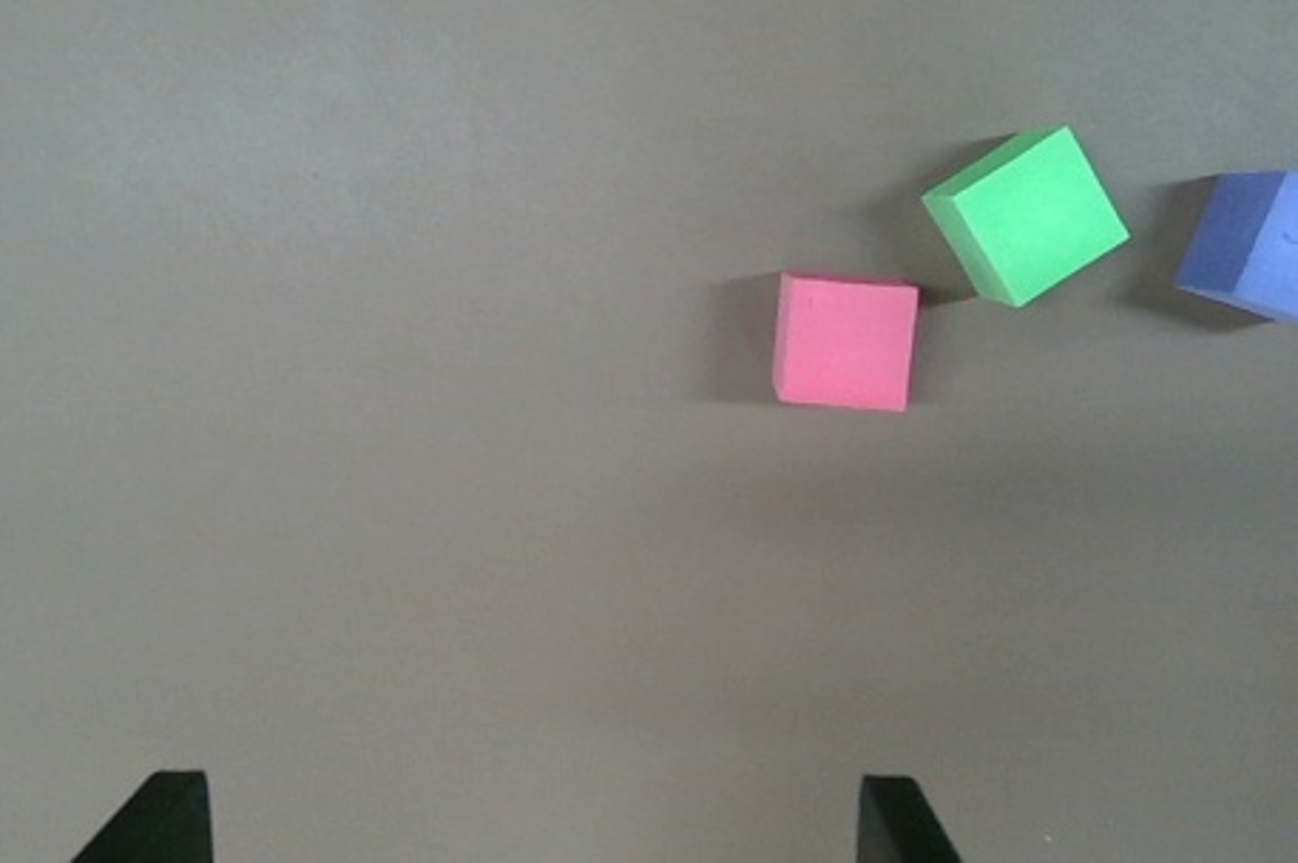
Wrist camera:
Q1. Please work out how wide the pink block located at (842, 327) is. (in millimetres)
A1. 64 millimetres

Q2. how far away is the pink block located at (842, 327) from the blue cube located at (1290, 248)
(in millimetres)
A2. 209 millimetres

